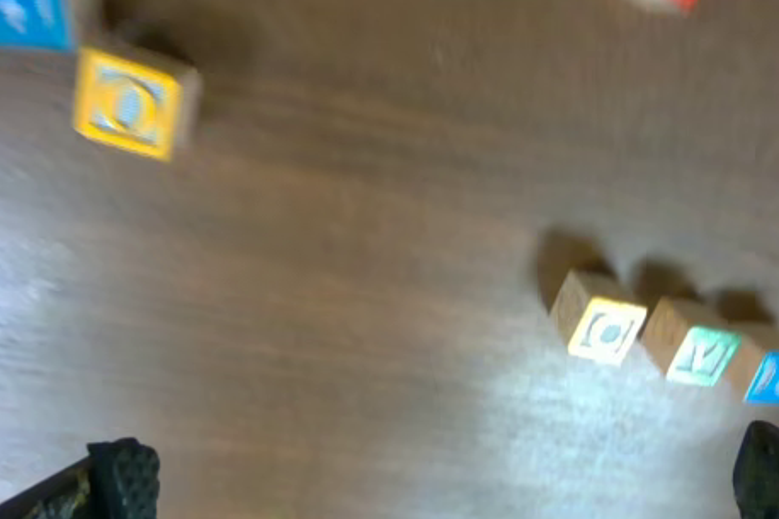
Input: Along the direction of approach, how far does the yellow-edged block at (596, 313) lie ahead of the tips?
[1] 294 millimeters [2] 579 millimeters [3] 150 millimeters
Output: [3] 150 millimeters
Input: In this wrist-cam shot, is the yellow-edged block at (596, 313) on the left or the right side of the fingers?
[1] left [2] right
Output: [2] right
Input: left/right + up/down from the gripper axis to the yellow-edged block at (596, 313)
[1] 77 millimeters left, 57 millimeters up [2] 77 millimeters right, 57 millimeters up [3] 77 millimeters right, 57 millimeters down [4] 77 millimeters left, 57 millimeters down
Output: [3] 77 millimeters right, 57 millimeters down
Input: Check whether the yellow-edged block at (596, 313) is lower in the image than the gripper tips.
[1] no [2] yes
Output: [1] no
